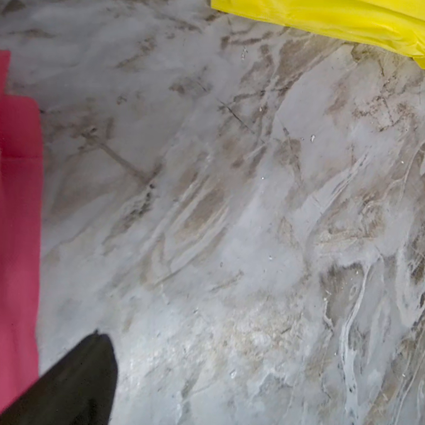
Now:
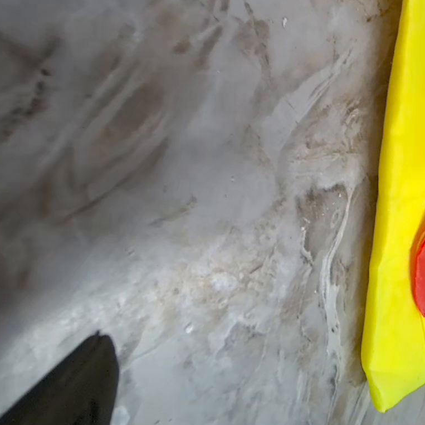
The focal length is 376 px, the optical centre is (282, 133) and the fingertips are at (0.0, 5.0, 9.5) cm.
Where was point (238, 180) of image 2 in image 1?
[274, 258]
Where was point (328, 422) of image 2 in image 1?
out of view
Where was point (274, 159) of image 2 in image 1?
[303, 242]
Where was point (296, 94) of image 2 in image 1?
[320, 192]
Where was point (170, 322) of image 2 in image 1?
[220, 368]
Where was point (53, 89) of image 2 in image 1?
[155, 197]
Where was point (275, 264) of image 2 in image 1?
[302, 328]
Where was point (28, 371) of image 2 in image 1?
[124, 393]
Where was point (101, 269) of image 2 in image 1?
[175, 322]
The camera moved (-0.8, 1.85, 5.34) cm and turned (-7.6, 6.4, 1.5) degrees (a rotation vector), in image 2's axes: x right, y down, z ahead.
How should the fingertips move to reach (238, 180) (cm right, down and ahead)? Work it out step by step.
Match in image 1: (274, 258)
Lens distortion: small, but non-square pixels can throw off triangulation
Depth ≈ 14.9 cm
Right of the camera ≈ -1.7 cm
Down from the camera ≈ 1.7 cm
Offset = (right, down, depth) − fingertips = (-1.7, 1.7, 14.9) − (0.0, 5.0, 9.5) = (-1.7, -3.3, 5.4) cm
Between the fingers? no
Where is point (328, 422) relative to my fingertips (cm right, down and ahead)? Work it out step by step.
Match in image 1: out of view, so can't triangulate
Depth ≈ 19.4 cm
Right of the camera ≈ 2.4 cm
Down from the camera ≈ 14.0 cm
Offset = (right, down, depth) − fingertips = (2.4, 14.0, 19.4) − (0.0, 5.0, 9.5) = (2.4, 9.0, 9.9) cm
Between the fingers? no
